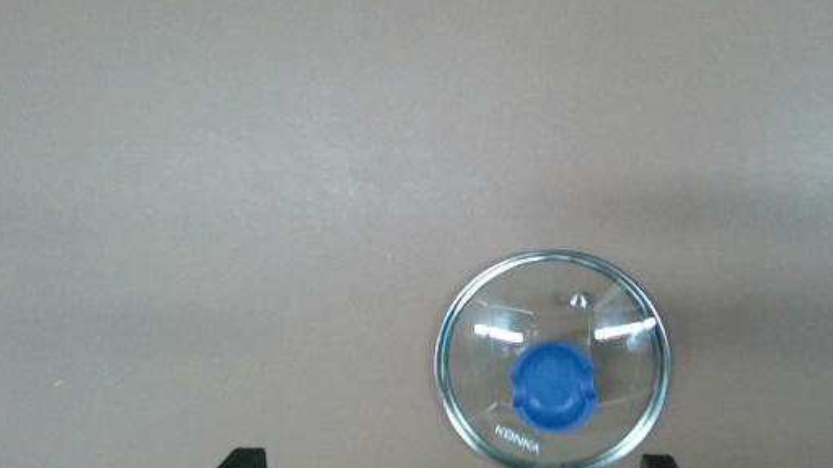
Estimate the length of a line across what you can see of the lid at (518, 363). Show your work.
Real span ≈ 17.4 cm
Opposite edges: (436, 363), (669, 363)
Span in pixels = 669 - 436 = 233 px
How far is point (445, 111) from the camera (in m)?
0.462
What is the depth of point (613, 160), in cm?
45.8
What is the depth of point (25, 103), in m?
0.481
